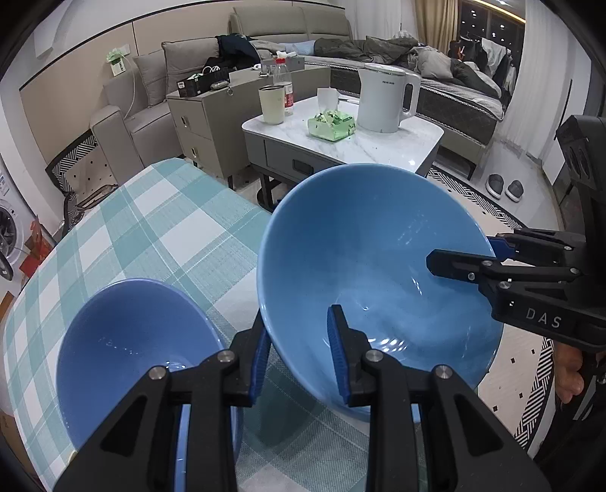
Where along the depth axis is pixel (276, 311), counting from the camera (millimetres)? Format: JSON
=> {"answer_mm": 117}
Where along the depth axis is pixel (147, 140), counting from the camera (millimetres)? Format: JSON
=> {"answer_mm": 981}
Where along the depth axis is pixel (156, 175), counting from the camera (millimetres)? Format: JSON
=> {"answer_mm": 390}
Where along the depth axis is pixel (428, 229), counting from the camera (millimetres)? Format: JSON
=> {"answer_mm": 166}
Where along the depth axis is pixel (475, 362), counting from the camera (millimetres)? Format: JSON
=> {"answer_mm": 107}
